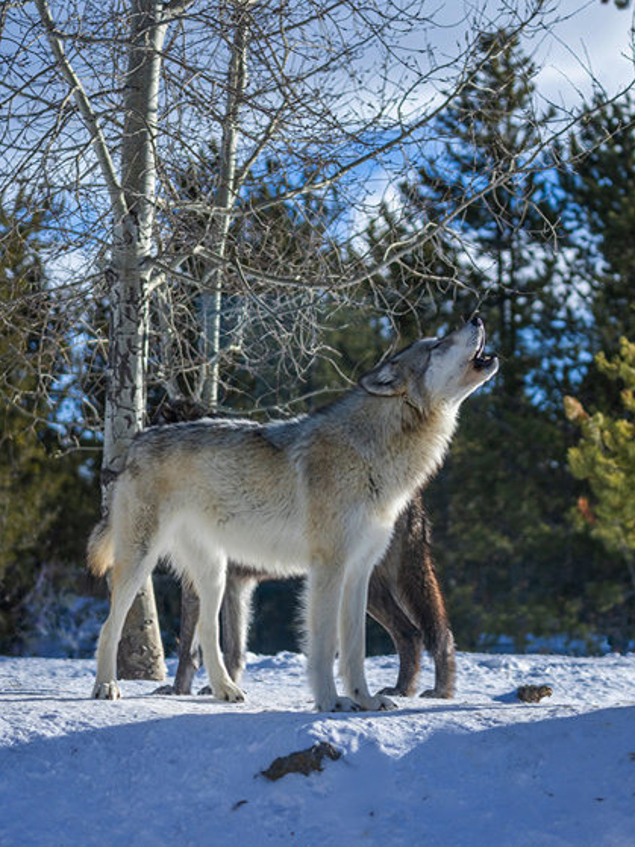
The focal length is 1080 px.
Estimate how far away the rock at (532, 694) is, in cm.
735.2
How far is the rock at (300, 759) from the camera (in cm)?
455.5
